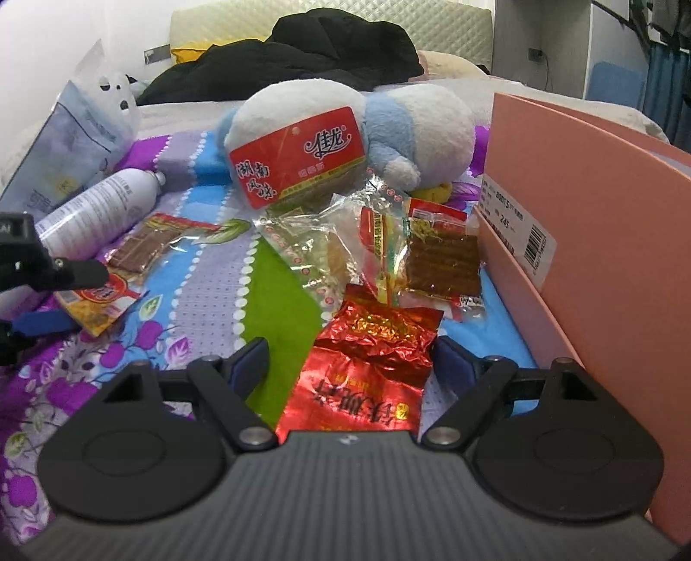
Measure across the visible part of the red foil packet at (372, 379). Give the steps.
Actual size ≈ 5.4 cm
Opposite edges: (307, 357), (422, 396)
Apparent size = sqrt((422 - 307)^2 + (396 - 357)^2) = 121 px
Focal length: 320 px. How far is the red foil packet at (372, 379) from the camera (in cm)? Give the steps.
Depth = focal length * actual size / apparent size = 320 * 5.4 / 121 = 14.3 cm
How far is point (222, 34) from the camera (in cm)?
122.3
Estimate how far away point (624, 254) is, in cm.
8.4
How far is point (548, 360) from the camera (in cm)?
13.0
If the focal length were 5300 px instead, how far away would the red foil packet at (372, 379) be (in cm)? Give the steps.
Depth = focal length * actual size / apparent size = 5300 * 5.4 / 121 = 236.5 cm
